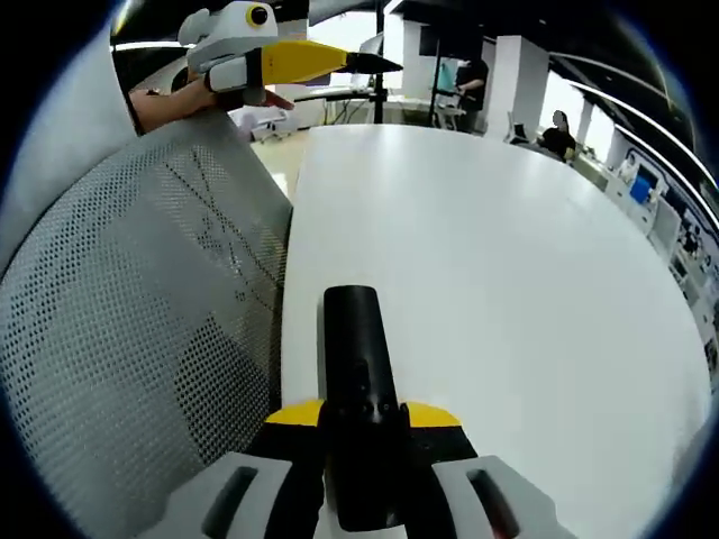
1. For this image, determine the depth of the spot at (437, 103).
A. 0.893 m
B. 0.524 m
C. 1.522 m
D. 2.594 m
C
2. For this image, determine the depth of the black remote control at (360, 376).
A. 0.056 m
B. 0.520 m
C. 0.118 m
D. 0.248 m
C
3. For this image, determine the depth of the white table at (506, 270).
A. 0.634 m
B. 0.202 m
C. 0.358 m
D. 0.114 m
B
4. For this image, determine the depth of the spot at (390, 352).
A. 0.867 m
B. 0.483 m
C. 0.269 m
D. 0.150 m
D
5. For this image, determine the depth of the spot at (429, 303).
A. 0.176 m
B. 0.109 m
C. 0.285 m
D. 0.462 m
A
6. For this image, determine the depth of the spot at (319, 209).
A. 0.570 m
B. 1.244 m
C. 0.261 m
C
